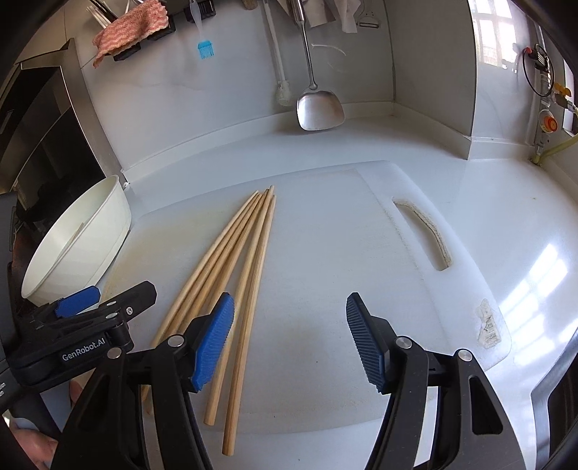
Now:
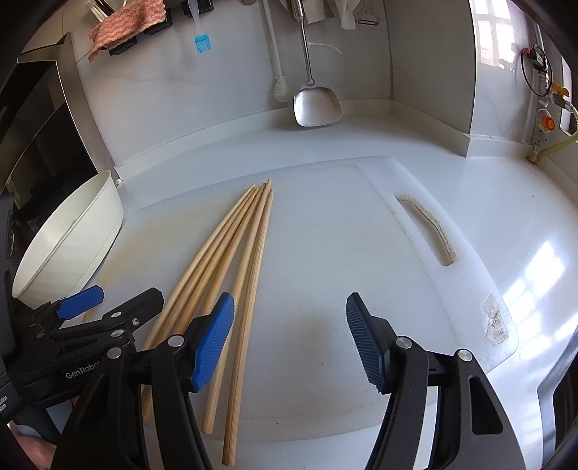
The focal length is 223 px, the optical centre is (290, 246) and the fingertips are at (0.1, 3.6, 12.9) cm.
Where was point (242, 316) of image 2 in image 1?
[243, 317]
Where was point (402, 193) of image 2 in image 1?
[401, 199]
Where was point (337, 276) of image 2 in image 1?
[335, 279]
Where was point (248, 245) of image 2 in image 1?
[251, 249]
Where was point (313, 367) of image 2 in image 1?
[310, 365]
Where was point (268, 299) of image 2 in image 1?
[269, 301]
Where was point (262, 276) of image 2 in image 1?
[264, 279]
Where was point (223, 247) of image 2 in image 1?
[227, 251]
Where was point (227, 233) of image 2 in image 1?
[231, 238]
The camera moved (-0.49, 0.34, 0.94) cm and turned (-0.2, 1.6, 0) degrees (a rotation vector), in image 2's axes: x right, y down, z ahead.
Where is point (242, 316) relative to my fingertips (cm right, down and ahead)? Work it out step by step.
In image 1: (243, 317)
Lens distortion: small
Corrected for the turn = (243, 317) rotated by (0.2, -1.6, 0) degrees = (237, 317)
Disparity in x = 237 - 242 = -5 px, too small to triangulate
Estimated depth ≈ 13.6 cm
Right of the camera ≈ -3.1 cm
Down from the camera ≈ 4.5 cm
From the fingertips = (right, down, depth) - fingertips = (-3.1, 4.5, 13.6) - (0.1, 3.6, 12.9) = (-3.2, 0.9, 0.7) cm
Would the fingertips close on that exact spot? maybe
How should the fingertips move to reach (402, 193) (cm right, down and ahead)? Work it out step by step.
In image 1: (401, 199)
Lens distortion: too large to triangulate
Estimated depth ≈ 20.3 cm
Right of the camera ≈ 11.5 cm
Down from the camera ≈ -5.4 cm
From the fingertips = (right, down, depth) - fingertips = (11.5, -5.4, 20.3) - (0.1, 3.6, 12.9) = (11.4, -9.0, 7.4) cm
Would the fingertips close on that exact spot? no
